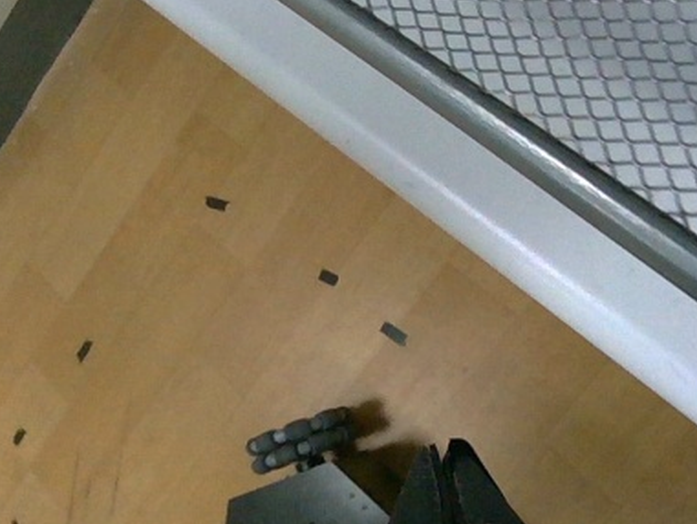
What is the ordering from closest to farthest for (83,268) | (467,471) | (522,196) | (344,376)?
(467,471) → (522,196) → (344,376) → (83,268)

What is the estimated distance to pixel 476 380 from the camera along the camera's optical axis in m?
0.937

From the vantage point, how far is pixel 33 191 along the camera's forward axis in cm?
132.3

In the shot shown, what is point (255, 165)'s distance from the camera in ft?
3.687

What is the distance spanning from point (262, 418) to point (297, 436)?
0.354 ft

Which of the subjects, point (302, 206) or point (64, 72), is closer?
point (302, 206)

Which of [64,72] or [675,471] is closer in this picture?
[675,471]

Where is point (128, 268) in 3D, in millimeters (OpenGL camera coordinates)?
(-363, -11, -1207)

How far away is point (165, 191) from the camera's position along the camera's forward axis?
1193 mm

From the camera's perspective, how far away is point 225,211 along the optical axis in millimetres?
1137

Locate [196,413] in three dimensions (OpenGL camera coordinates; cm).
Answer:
(-23.4, -23.3, -111.5)

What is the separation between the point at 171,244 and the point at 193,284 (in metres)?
0.081

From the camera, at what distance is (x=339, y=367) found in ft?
3.358

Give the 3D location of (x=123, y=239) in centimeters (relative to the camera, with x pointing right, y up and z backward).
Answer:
(-37.6, 3.7, -122.0)

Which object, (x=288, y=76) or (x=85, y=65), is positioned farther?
(x=85, y=65)

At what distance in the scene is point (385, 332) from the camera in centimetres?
100.0

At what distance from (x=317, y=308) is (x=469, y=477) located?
37.93 inches

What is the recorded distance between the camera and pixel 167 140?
120.5 cm

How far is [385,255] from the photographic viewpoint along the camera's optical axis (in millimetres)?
1014

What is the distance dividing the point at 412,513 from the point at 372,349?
926 mm

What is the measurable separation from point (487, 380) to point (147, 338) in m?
0.561

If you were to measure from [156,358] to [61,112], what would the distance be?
0.492m

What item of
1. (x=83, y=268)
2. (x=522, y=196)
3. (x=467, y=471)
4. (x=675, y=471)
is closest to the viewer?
(x=467, y=471)
